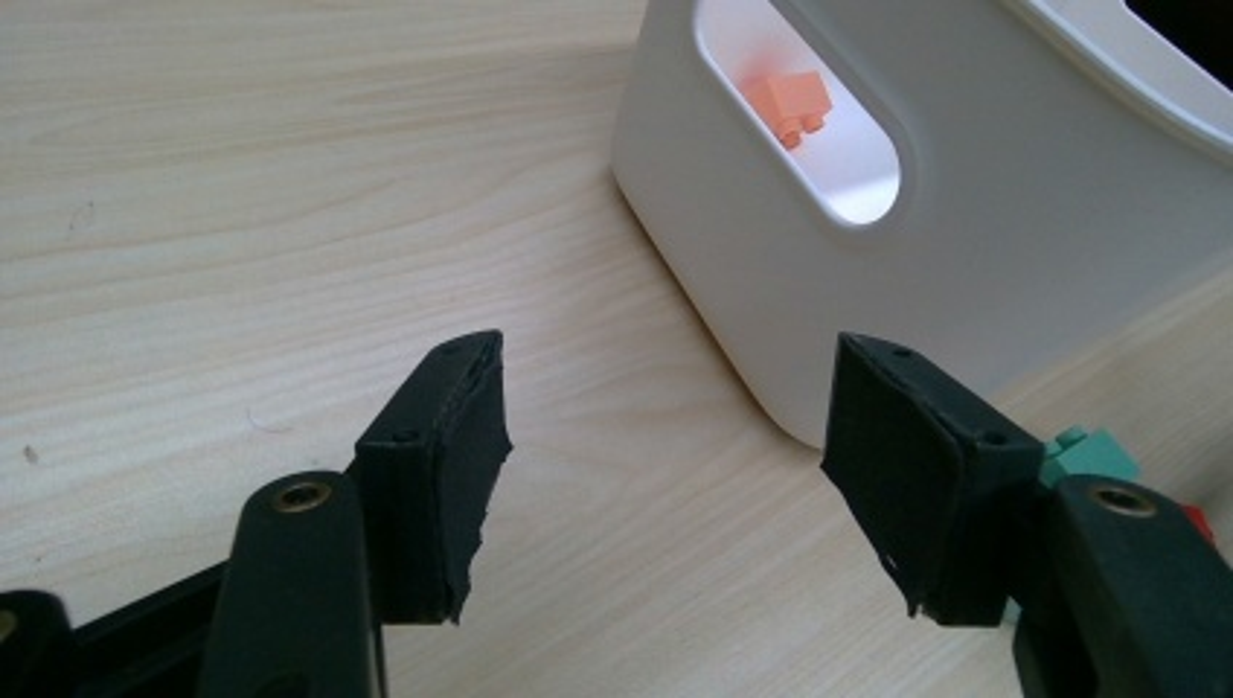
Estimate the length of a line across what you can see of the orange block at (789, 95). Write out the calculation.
True size ≈ 3.1 cm
Endpoints: (775, 76), (815, 130)
Size in pixels = √((815 - 775)² + (130 - 76)²) = 67 px
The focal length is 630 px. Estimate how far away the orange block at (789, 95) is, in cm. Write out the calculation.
Depth = focal length · true size / size in pixels = 630 · 3.1 / 67 = 29.1 cm
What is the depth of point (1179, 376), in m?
0.307
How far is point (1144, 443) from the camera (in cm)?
27.7
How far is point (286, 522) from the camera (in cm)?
6.3
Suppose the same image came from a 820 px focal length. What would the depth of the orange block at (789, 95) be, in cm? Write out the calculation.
Depth = focal length · true size / size in pixels = 820 · 3.1 / 67 = 37.9 cm
